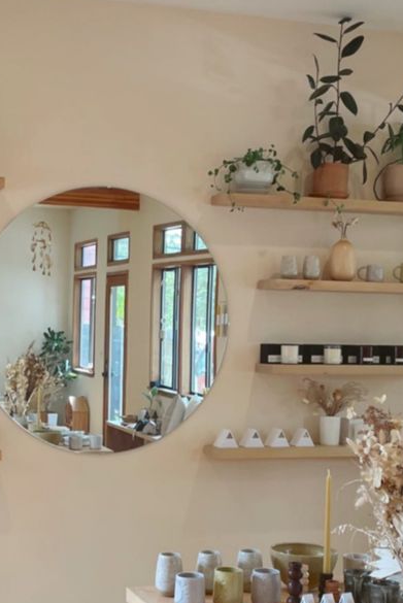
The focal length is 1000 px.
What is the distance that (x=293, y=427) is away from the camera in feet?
14.3

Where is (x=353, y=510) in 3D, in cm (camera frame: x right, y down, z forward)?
(68, 94, 450)

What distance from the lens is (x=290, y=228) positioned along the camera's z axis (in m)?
4.39

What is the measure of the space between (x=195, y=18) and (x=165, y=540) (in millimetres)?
2180

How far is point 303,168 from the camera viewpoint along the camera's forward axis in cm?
442

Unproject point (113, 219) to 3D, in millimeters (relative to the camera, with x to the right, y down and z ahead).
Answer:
(-358, -335, 4118)

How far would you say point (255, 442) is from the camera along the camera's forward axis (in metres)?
4.19

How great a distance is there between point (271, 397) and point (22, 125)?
60.6 inches

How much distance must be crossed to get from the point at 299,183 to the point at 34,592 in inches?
80.9

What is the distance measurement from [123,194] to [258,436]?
1.16 m

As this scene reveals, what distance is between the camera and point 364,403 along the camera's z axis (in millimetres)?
4441

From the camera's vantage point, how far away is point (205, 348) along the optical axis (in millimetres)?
4234

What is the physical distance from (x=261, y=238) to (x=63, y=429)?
1.17 metres

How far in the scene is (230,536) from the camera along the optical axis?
14.0 feet

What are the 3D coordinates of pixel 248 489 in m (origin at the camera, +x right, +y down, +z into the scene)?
(0.21, 0.81, 4.32)

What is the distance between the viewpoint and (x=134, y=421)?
4.16 metres

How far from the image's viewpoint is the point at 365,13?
429 centimetres

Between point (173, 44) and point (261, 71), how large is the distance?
0.40 m
